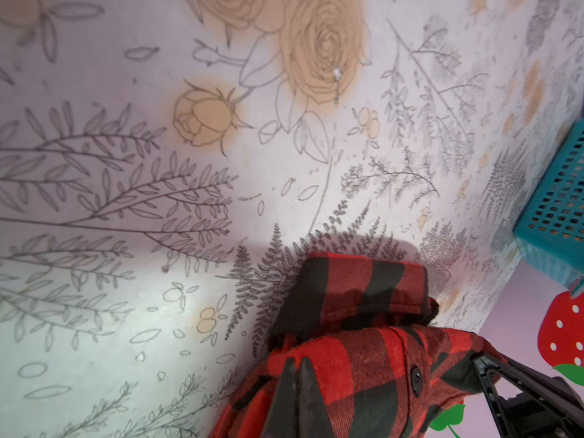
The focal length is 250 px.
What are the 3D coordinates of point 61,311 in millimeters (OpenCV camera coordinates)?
(-74, 28, 80)

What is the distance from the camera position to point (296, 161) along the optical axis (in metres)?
0.110

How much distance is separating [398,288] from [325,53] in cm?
14.7

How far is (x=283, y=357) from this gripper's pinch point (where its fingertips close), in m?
0.021

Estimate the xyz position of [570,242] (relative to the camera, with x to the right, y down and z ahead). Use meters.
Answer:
(0.390, 0.031, 0.328)

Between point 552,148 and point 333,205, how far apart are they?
43.1cm

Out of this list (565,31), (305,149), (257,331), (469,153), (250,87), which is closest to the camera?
(250,87)

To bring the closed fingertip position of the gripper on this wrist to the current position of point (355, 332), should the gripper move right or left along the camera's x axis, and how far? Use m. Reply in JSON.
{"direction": "right", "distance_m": 0.033}

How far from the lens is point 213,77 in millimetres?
81

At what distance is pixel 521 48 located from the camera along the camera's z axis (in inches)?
7.53

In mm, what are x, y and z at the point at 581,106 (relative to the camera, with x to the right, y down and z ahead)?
(430, -157, 356)

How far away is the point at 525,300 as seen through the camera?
558mm

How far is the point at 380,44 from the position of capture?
4.50 inches

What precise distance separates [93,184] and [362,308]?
0.487 feet

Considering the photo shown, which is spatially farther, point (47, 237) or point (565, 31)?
point (565, 31)

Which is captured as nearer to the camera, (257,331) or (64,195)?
(64,195)

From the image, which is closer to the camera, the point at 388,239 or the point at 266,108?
the point at 266,108

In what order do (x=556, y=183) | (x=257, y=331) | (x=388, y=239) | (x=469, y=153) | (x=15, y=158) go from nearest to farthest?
(x=15, y=158) < (x=257, y=331) < (x=388, y=239) < (x=469, y=153) < (x=556, y=183)

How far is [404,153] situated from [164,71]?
133mm

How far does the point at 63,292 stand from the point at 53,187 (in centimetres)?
3.2

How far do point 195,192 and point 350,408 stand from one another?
11.1 cm

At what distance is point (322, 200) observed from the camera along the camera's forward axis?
0.418 feet

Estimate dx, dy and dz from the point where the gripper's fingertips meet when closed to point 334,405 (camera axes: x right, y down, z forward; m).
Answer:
(0.016, 0.022, 0.012)

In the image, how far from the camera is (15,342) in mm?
76

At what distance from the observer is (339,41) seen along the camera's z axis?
0.334 feet

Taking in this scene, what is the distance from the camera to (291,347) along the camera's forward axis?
5.23 inches

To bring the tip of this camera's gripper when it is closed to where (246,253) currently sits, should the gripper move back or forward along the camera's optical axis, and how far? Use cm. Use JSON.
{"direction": "forward", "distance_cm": 2.0}
